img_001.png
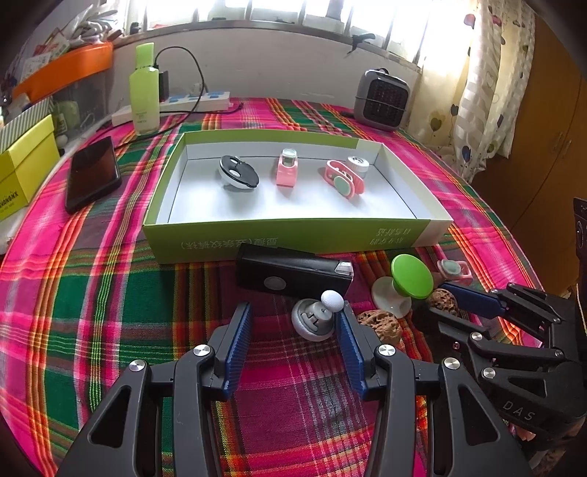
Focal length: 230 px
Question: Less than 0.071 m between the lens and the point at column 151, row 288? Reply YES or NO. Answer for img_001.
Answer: NO

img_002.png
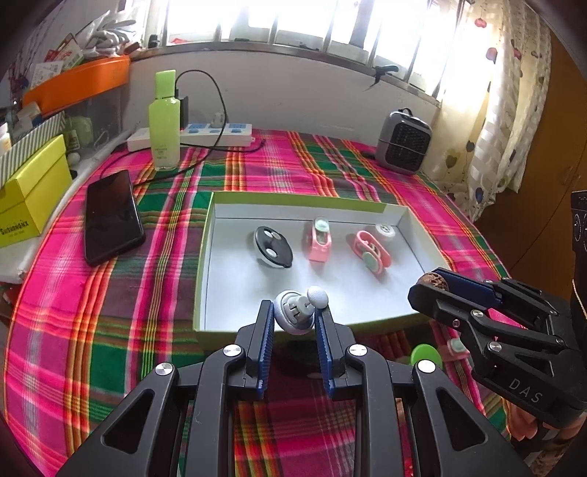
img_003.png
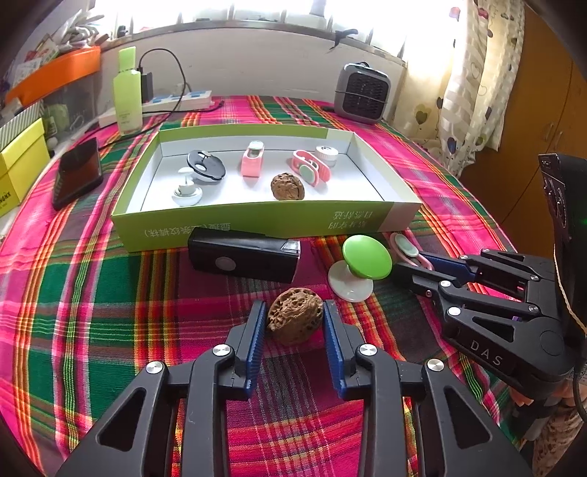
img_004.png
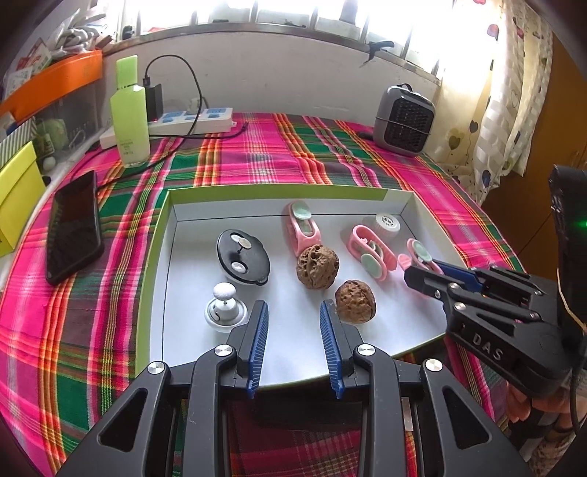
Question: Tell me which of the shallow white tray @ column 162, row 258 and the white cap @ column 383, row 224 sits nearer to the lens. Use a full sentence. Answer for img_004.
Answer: Of the shallow white tray @ column 162, row 258 and the white cap @ column 383, row 224, nearest the camera position is the shallow white tray.

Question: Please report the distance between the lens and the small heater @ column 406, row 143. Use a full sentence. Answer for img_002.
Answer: The camera sees the small heater @ column 406, row 143 at a depth of 0.396 m.

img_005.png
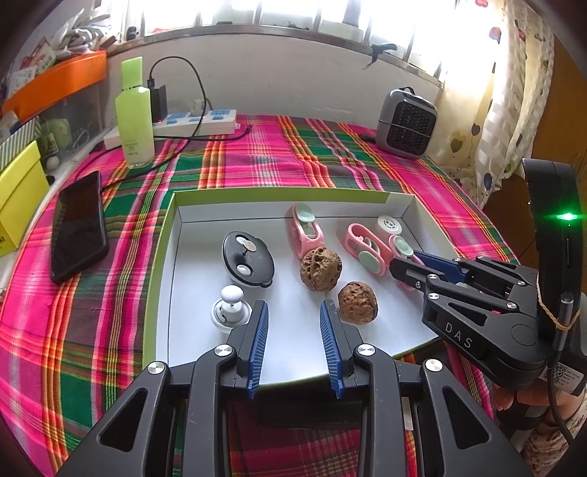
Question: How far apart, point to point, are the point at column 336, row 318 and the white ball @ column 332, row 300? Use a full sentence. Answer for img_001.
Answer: The point at column 336, row 318 and the white ball @ column 332, row 300 sit about 0.011 m from each other.

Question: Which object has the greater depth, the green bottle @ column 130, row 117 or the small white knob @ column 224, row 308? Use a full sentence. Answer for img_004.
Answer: Measured from the camera, the farther of the green bottle @ column 130, row 117 and the small white knob @ column 224, row 308 is the green bottle.

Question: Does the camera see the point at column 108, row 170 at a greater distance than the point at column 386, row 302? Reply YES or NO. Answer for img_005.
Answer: YES

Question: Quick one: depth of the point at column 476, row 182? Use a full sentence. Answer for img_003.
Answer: The distance from the camera to the point at column 476, row 182 is 0.767 m.

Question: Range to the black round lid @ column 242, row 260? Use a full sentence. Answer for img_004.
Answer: Looking through the camera, the black round lid @ column 242, row 260 is about 0.147 m away.

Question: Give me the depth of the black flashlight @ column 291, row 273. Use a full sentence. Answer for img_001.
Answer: The camera sees the black flashlight @ column 291, row 273 at a depth of 0.122 m.

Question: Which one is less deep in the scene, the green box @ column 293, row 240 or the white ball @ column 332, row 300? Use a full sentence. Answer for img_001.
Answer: Of the two, the green box @ column 293, row 240 and the white ball @ column 332, row 300, the one nearest the camera is the white ball.

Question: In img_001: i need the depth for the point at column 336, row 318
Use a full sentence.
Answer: Seen from the camera, the point at column 336, row 318 lies at a depth of 0.111 m.

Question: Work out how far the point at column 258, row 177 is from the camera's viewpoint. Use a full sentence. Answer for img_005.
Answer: The point at column 258, row 177 lies at roughly 0.252 m from the camera.

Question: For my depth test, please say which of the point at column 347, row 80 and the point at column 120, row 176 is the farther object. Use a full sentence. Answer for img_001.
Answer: Between the point at column 120, row 176 and the point at column 347, row 80, the one that lies farther from the camera is the point at column 347, row 80.

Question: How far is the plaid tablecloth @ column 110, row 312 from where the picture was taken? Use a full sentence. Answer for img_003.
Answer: The camera is separated from the plaid tablecloth @ column 110, row 312 by 0.106 m.

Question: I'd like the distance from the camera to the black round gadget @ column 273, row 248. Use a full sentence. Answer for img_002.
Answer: The black round gadget @ column 273, row 248 sits 0.197 m from the camera.

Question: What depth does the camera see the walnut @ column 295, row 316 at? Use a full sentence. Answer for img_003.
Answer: From the lens, the walnut @ column 295, row 316 is about 0.115 m away.

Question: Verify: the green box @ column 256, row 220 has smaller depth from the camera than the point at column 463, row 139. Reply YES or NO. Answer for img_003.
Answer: YES

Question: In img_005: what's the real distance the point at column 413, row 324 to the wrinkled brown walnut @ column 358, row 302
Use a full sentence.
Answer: Taking depth into account, the point at column 413, row 324 and the wrinkled brown walnut @ column 358, row 302 are 0.065 m apart.

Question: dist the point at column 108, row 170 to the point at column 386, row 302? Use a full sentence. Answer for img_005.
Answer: The distance from the point at column 108, row 170 to the point at column 386, row 302 is 0.385 m.

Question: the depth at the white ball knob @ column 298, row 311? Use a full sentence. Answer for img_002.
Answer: The camera is separated from the white ball knob @ column 298, row 311 by 0.112 m.

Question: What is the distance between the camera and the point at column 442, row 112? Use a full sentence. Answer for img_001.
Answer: The point at column 442, row 112 sits 0.530 m from the camera.

